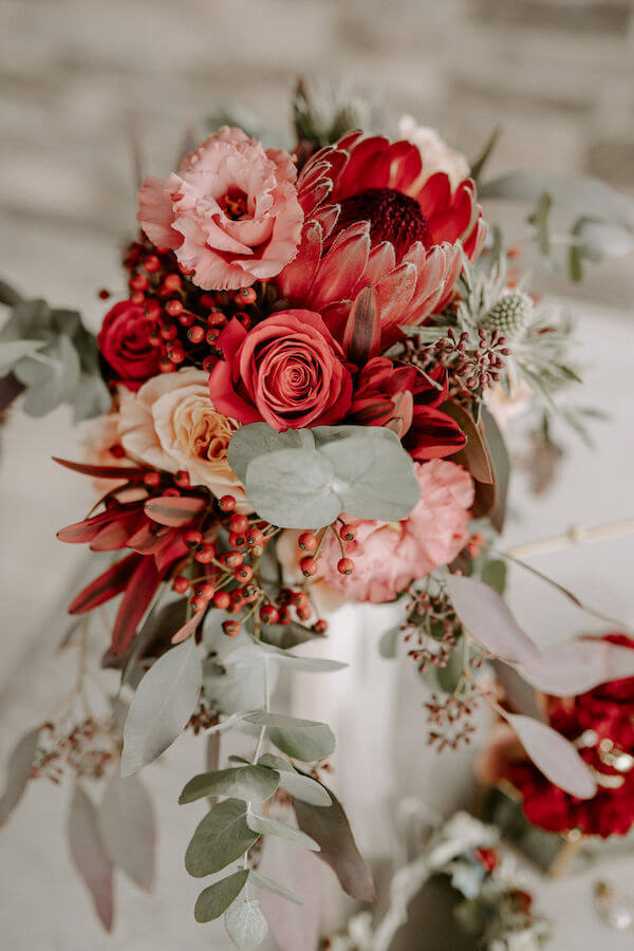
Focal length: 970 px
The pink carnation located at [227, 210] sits 42.0 centimeters from the camera.
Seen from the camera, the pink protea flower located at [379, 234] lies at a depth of 42.3 centimeters.
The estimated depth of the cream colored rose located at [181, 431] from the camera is 42.5 centimeters.
